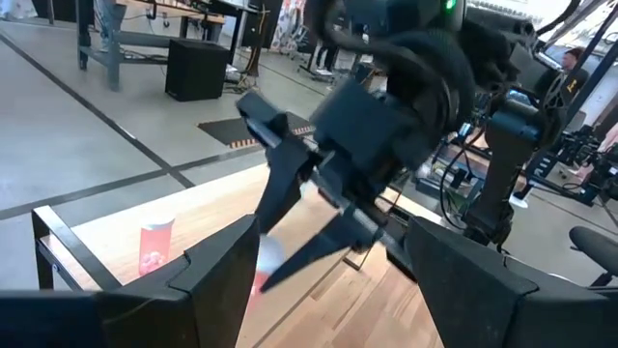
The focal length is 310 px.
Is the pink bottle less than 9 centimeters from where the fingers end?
No

